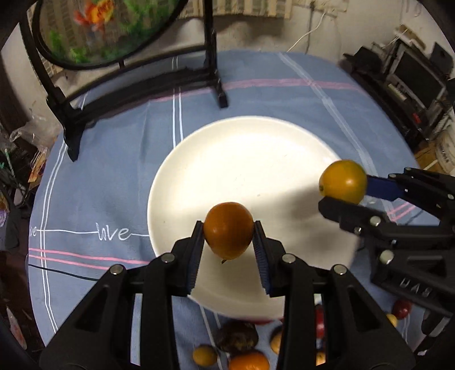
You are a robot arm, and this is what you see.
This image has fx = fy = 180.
- If the yellow fruit at pixel (343,180) had been mistakenly moved to exactly where the round orange-yellow fruit at pixel (228,224) is, which way would it need to go back in the image, right or left?
= right
- Would shifting the round orange-yellow fruit at pixel (228,224) a little to the left in the picture bring it closer to the yellow fruit at pixel (343,180) there?
= no
